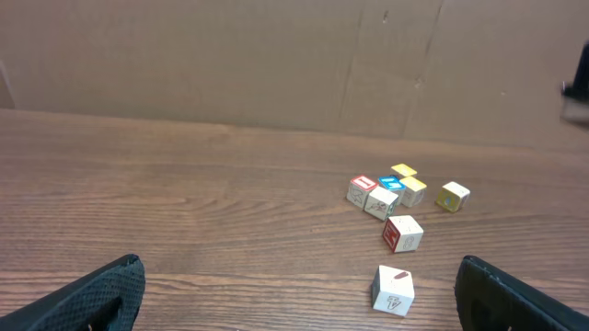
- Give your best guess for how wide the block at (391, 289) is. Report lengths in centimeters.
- About 3.7 cm.
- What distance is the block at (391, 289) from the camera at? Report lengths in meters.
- About 0.265 m.
